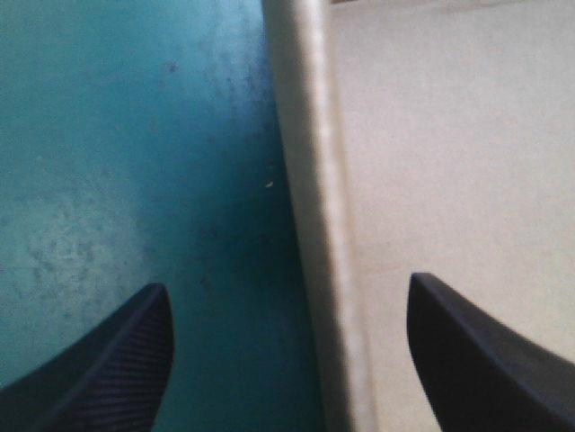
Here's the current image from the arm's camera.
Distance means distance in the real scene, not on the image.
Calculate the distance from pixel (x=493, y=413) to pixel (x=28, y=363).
approx. 0.159 m
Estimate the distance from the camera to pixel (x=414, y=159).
approx. 0.160 m
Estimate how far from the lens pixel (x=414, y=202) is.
approx. 0.163 m
